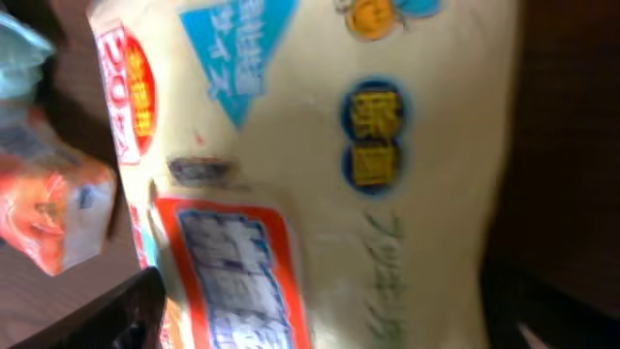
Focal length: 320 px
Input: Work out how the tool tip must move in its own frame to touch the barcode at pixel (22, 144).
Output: 128 millimetres to the left, 25 millimetres up and 59 millimetres forward
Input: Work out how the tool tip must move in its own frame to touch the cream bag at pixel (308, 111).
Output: 1 millimetre to the right, 57 millimetres up and 13 millimetres back
